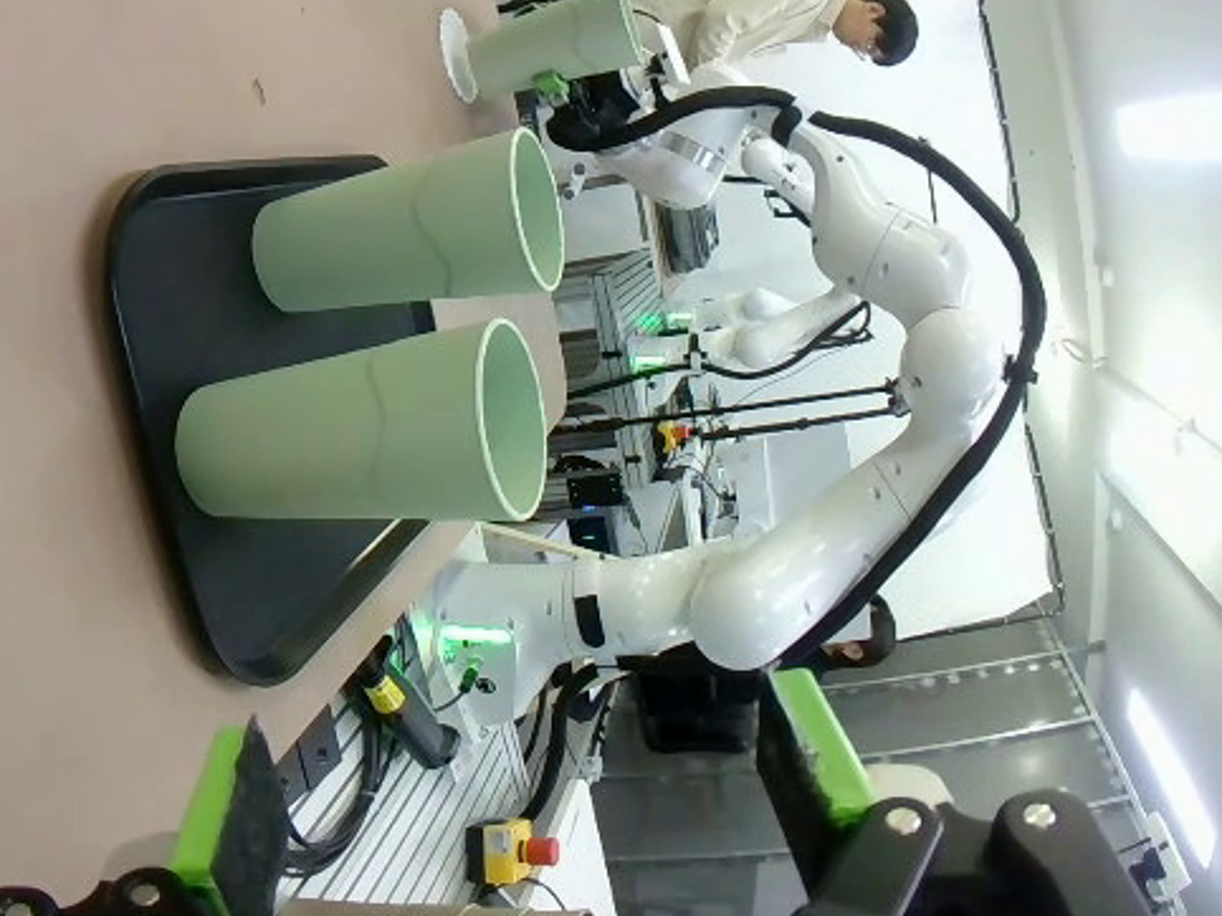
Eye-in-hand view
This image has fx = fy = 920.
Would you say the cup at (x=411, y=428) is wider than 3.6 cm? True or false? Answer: True
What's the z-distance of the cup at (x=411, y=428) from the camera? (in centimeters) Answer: 35.3 cm
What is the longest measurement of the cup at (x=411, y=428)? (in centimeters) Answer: 16.8 cm
